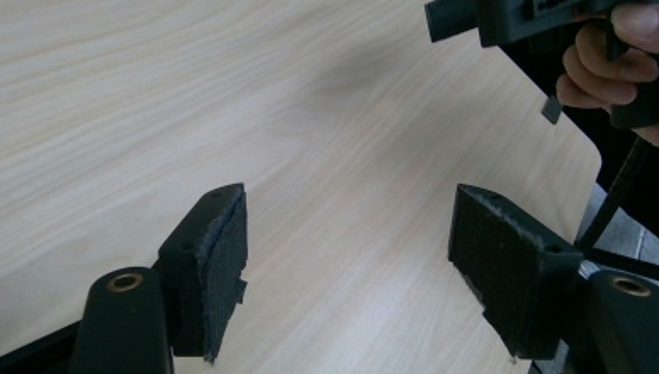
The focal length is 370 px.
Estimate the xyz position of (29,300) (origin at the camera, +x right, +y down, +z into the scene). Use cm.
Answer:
(-13.9, 5.2, 16.5)

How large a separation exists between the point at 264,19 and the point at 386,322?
0.25m

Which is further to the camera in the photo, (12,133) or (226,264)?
(12,133)

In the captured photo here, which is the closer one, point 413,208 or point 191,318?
point 191,318

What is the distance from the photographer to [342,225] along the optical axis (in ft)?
0.82

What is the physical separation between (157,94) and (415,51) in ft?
0.82

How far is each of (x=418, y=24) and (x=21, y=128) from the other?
1.174 feet

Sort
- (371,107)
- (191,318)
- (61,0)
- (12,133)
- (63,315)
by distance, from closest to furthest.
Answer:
(191,318)
(63,315)
(12,133)
(61,0)
(371,107)

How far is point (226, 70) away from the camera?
0.27 m

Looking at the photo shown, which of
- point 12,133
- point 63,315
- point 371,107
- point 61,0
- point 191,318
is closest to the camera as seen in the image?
point 191,318

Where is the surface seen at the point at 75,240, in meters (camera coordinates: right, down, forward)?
(-0.129, 0.027, 0.182)

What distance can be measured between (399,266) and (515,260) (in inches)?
7.40

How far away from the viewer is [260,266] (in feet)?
0.71

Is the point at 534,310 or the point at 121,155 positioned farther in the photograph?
the point at 121,155

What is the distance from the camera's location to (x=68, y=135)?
201 mm

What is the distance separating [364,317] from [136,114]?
0.19 metres

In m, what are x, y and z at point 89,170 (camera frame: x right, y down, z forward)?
(-0.133, -0.009, 0.198)

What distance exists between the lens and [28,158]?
0.19m

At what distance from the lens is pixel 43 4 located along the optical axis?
22.7 cm

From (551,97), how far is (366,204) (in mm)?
315

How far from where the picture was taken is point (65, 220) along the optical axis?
184mm

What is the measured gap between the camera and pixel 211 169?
0.750 ft

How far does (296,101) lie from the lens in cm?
28.0
